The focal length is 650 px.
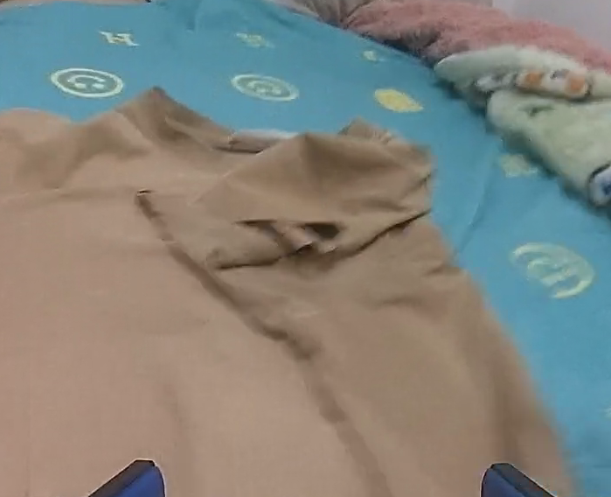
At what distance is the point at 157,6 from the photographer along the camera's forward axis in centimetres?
90.9

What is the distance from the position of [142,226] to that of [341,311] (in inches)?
5.36

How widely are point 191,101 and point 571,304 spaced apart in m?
0.411

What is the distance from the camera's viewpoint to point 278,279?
15.38 inches

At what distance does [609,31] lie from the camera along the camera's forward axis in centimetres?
114.0

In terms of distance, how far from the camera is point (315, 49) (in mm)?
917

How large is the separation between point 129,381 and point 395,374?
13.9 cm

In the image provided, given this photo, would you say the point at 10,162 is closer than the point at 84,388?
No

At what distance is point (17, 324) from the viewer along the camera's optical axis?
314 millimetres

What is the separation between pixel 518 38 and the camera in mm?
870

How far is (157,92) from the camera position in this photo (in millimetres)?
539

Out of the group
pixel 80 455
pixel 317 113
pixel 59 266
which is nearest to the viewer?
pixel 80 455

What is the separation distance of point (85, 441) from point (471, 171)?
20.96 inches

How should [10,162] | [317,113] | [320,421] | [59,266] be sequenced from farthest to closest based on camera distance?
[317,113] > [10,162] > [59,266] > [320,421]

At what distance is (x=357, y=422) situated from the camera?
0.304 meters

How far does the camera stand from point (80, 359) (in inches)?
11.91

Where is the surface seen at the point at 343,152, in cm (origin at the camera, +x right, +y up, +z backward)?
(2.7, 6.9, -46.9)

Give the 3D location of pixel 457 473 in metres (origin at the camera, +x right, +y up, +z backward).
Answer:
(0.070, -0.102, -0.280)

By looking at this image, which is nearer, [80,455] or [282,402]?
[80,455]

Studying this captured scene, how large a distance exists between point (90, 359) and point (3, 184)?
18.4 cm

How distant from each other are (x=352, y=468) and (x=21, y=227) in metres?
0.252

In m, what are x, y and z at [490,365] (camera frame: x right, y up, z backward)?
(0.104, -0.064, -0.350)

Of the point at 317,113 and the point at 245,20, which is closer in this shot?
the point at 317,113
